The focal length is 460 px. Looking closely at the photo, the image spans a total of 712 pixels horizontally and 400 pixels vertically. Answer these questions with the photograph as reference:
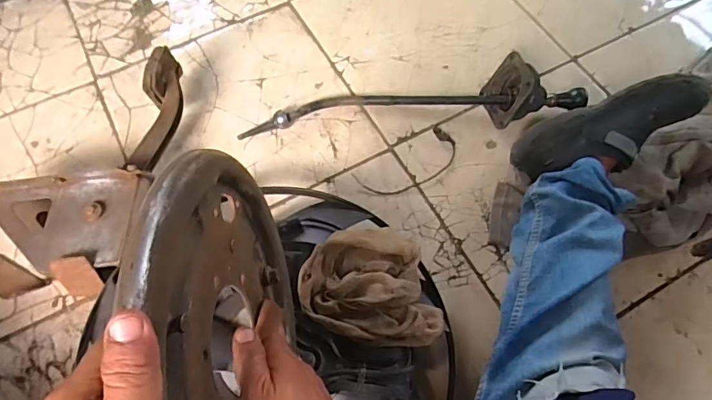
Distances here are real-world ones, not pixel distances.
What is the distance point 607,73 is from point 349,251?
1.920 ft

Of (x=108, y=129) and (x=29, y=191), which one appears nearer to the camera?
(x=29, y=191)

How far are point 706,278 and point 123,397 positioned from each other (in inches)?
30.45

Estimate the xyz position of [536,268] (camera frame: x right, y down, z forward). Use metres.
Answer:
(0.229, 0.086, 0.584)

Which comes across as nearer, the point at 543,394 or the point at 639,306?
the point at 543,394

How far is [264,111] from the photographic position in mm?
803

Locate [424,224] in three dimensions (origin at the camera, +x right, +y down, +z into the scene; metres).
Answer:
(0.108, 0.038, 0.722)

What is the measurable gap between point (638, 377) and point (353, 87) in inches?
24.33

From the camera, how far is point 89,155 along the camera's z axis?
2.520 feet

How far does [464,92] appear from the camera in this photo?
803 millimetres

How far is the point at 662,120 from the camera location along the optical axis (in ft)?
2.114

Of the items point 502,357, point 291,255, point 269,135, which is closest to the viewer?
point 502,357

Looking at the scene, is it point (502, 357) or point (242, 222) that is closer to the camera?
point (242, 222)

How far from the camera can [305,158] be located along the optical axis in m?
0.767

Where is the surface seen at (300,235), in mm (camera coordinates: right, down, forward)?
(-80, 50, 657)

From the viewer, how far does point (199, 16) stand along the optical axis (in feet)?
2.897

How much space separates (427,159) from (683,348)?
0.450 metres

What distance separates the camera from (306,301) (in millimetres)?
541

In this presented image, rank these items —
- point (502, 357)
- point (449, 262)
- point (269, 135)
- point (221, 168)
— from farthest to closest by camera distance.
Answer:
point (269, 135)
point (449, 262)
point (502, 357)
point (221, 168)

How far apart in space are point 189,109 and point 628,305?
2.490ft

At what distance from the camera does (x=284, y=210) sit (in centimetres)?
72.7

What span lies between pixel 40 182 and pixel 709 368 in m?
0.969

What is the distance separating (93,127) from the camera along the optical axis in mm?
789
